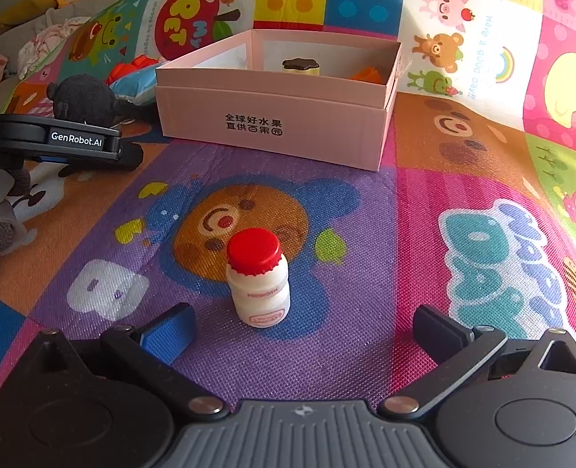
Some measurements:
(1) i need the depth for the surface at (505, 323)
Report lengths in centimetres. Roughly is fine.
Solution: Close to 14 centimetres.
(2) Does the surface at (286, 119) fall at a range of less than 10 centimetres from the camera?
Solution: no
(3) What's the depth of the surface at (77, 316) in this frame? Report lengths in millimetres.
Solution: I'd estimate 153 millimetres.
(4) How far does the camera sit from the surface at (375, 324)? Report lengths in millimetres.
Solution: Roughly 151 millimetres.
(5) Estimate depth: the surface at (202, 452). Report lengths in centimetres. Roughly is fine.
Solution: About 4 centimetres from the camera.
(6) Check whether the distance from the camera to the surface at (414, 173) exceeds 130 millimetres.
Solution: yes
